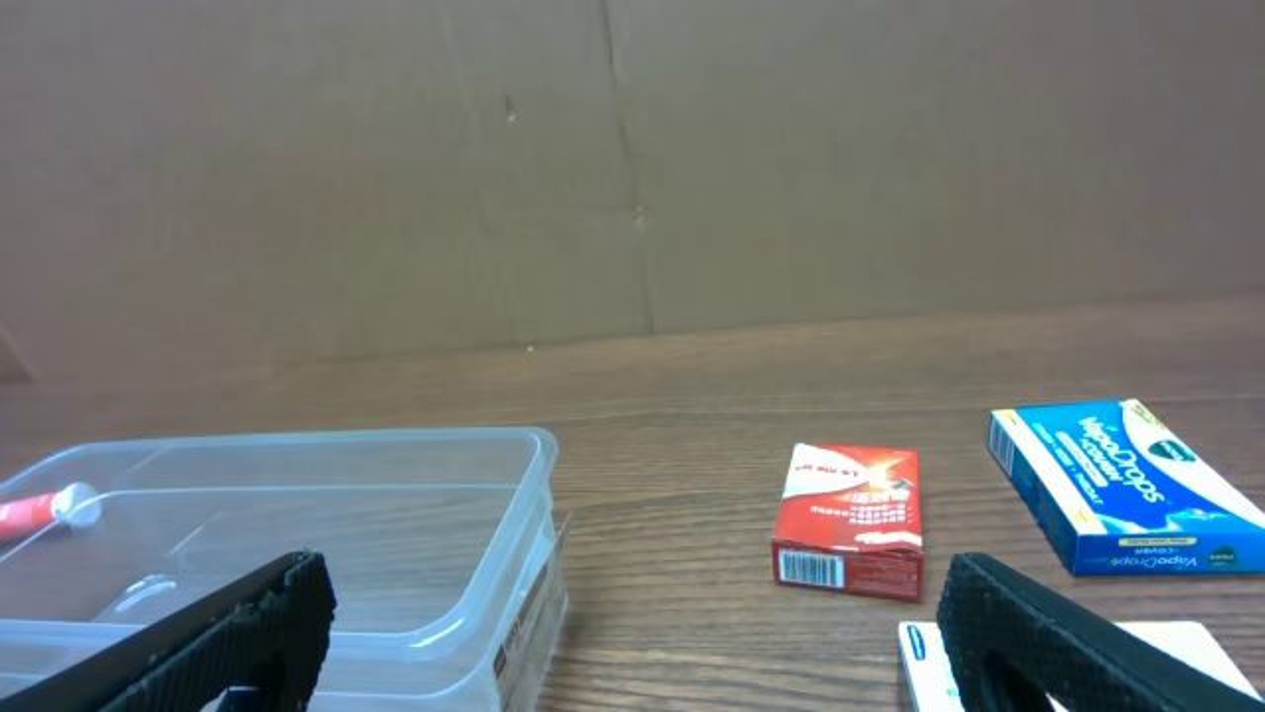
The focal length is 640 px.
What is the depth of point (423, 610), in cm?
35.4
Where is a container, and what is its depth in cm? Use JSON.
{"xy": [420, 505], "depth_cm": 35.7}
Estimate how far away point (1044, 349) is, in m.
0.503
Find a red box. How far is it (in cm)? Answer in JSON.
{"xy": [850, 521], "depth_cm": 32.3}
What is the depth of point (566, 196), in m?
0.600
